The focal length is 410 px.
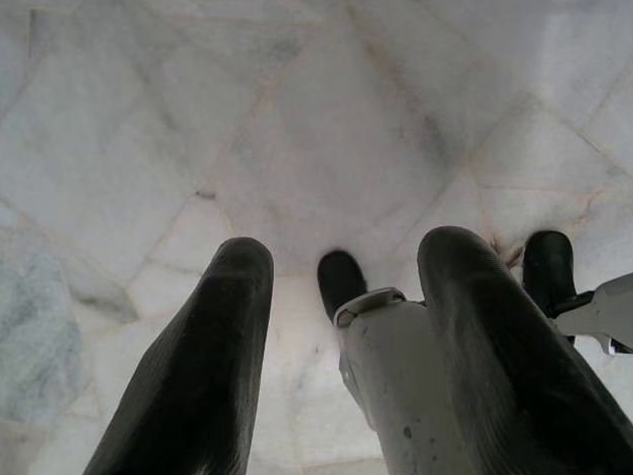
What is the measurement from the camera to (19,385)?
0.69 meters

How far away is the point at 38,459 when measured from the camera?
69.4 centimetres

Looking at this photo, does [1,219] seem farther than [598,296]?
Yes

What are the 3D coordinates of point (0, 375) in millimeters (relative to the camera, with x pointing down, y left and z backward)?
(234, 534, -685)

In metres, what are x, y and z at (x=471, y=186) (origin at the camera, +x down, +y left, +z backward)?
(-0.080, -0.243, -0.634)

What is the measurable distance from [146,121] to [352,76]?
13.27 inches

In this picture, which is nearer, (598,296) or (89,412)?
(598,296)

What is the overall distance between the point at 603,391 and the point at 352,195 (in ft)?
1.92

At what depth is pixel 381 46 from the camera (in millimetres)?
631

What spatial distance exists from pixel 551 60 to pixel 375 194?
34.5cm

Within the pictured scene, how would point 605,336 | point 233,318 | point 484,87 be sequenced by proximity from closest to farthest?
point 233,318, point 605,336, point 484,87

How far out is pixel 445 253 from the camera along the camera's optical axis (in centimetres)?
9.4

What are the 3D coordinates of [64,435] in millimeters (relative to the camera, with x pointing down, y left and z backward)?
(336, 428, -689)

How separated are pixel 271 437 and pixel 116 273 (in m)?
0.37

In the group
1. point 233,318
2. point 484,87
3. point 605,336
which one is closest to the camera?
point 233,318

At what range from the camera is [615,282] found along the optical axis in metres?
0.42

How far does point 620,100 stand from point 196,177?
2.218 ft

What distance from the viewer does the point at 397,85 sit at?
0.63 metres

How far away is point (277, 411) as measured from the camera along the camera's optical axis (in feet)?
2.19

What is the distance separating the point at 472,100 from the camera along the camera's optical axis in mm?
629

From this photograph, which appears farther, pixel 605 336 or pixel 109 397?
pixel 109 397

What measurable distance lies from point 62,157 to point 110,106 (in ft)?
0.38

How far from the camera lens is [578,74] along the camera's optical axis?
0.63m
